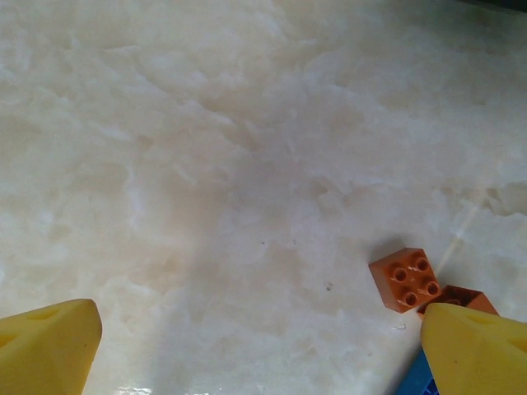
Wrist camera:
Prompt: Is the orange brick @ (405, 279) closer to the image's left edge than to its right edge?
Response: no

Prompt: After a pan to centre the blue lego @ (417, 383) that goes twice as far as needed, on which side of centre does the blue lego @ (417, 383) end up, right or left?
Response: left

